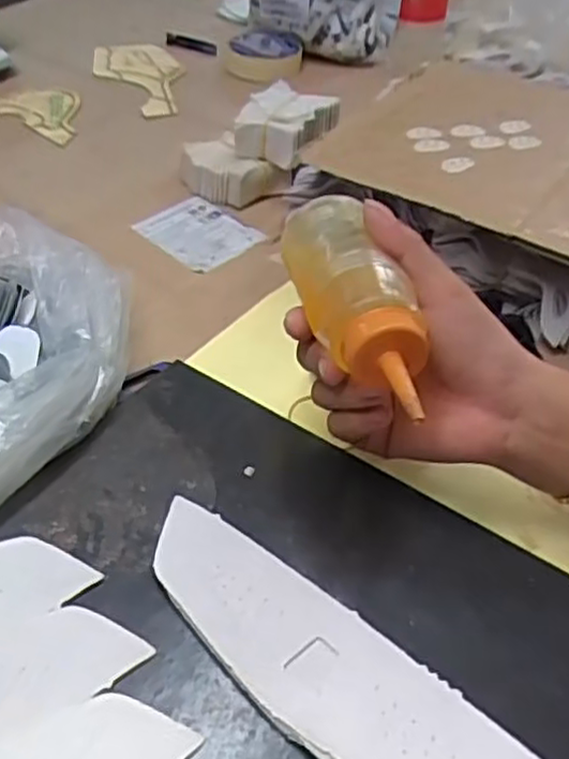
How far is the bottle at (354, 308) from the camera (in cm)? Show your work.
Edges: (316, 198), (416, 421)
Real span ≈ 11.3 cm
Span in pixels = √((416 − 316)² + (421 − 198)²) = 244 px
Focal length ≈ 740 px
Depth = focal length × real span / span in pixels = 740 × 11.3 / 244 = 34.3 cm
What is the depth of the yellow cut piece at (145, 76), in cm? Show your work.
Edges: (96, 47), (175, 114)
Real span ≈ 11.7 cm
Span in pixels = √((175 − 96)² + (114 − 47)²) = 104 px
Depth = focal length × real span / span in pixels = 740 × 11.7 / 104 = 83.2 cm
